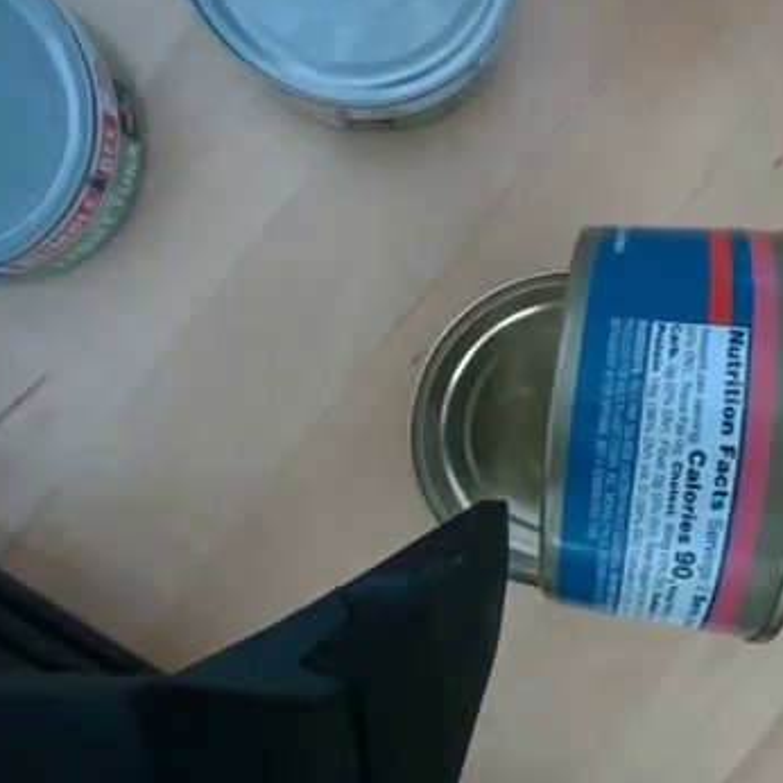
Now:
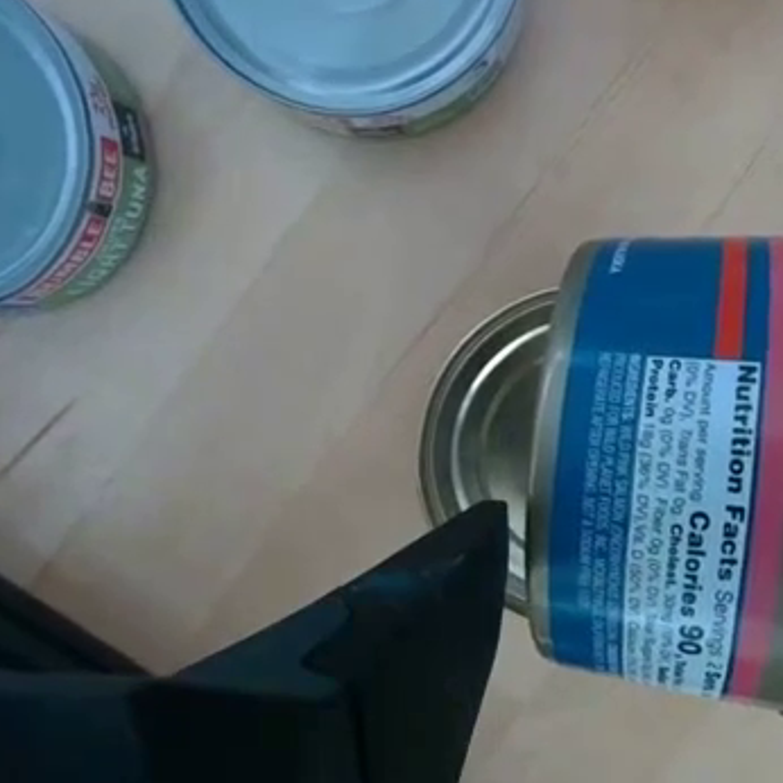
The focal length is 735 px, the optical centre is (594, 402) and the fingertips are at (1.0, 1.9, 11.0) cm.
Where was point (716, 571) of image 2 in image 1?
[709, 502]
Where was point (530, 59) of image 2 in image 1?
[513, 67]
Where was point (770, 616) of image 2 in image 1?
[751, 548]
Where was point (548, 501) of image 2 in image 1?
[566, 439]
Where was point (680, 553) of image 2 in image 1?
[679, 486]
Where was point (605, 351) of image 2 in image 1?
[616, 317]
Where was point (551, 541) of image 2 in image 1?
[567, 476]
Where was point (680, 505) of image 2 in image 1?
[680, 445]
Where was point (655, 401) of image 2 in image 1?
[660, 358]
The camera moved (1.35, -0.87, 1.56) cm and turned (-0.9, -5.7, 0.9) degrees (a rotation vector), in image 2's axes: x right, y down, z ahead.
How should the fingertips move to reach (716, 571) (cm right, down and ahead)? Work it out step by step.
Same point in image 1: (709, 502)
Lens distortion: small
Corrected for the turn = (709, 502) rotated by (0.9, 5.7, -0.9) degrees = (787, 490)
Parallax in y = 490 − 571 = -81 px
Pixels from centre = 490 − 402 = 88 px
Depth = (focal length × move down − pixels from centre × move ahead) / parallax = (735 × (-0.87) − 88 × 1.56) / (-81) = (-639.45 − 137.28) / (-81) = -776.73 / (-81) = 9.6 cm
Right of the camera = (x − centre x) × depth / focal length = (716 − 594) × 9.6 / 735 = 1.6 cm
Down from the camera = (y − centre y) × depth / focal length = (571 − 402) × 9.6 / 735 = 2.2 cm
Offset = (right, down, depth) − fingertips = (1.6, 2.2, 9.6) − (1.0, 1.9, 11.0) = (0.6, 0.3, -1.4) cm
Between the fingers? yes
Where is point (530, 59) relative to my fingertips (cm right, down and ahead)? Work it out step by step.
Same point in image 1: (513, 67)
Lens distortion: small
Corrected for the turn = (513, 67) rotated by (0.9, 5.7, -0.9) degrees = (581, 56)
Parallax in x = 581 − 530 = 51 px
Pixels from centre = 581 − 594 = -13 px
Depth = (focal length × move right − pixels from centre × move ahead) / parallax = (735 × 1.35 − (-13) × 1.56) / 51 = (992.25 − (-20.28)) / 51 = 1012.53 / 51 = 19.9 cm
Right of the camera = (x − centre x) × depth / focal length = (530 − 594) × 19.9 / 735 = -1.7 cm
Down from the camera = (y − centre y) × depth / focal length = (59 − 402) × 19.9 / 735 = -9.3 cm
Offset = (right, down, depth) − fingertips = (-1.7, -9.3, 19.9) − (1.0, 1.9, 11.0) = (-2.7, -11.2, 8.9) cm
Between the fingers? no
